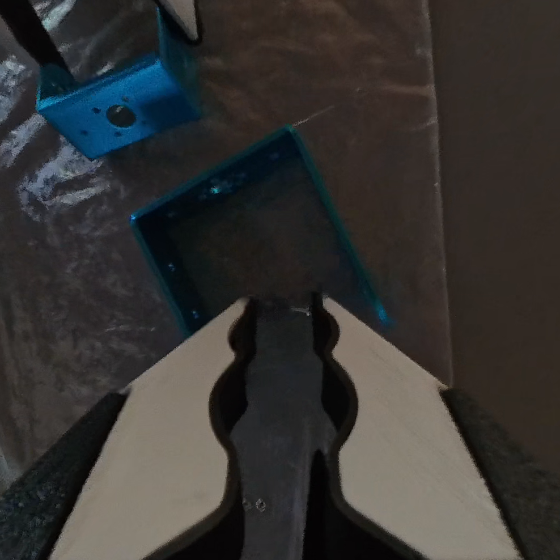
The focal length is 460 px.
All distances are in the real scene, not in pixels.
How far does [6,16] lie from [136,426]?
130 millimetres

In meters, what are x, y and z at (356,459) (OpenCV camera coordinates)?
(0.013, 0.031, 0.075)

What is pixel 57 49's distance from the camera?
0.176m

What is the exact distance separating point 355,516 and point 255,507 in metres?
0.104

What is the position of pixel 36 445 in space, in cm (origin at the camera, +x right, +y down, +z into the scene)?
(-9.4, 6.5, 17.1)

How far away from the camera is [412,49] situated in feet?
0.510

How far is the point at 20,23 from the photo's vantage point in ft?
0.493

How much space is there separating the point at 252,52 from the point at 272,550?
17.2 centimetres

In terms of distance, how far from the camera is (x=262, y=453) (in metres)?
0.156

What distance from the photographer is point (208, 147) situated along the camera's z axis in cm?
16.5

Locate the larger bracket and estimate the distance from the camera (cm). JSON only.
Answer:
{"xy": [157, 257], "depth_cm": 15.3}

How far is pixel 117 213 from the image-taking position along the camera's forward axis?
0.170 metres

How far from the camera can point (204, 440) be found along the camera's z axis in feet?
0.260

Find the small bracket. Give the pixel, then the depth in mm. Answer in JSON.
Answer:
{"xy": [122, 115], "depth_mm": 152}

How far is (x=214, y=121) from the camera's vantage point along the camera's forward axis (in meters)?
0.165
